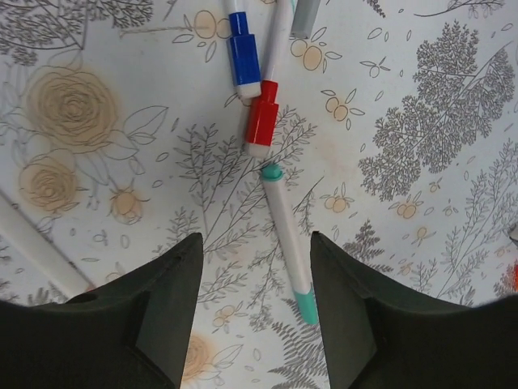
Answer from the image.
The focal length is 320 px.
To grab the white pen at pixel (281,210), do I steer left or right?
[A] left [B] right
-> [B] right
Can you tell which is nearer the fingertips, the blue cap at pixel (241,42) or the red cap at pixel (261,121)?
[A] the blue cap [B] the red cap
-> [B] the red cap
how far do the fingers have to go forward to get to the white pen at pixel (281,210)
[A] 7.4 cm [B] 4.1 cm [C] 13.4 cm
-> [B] 4.1 cm
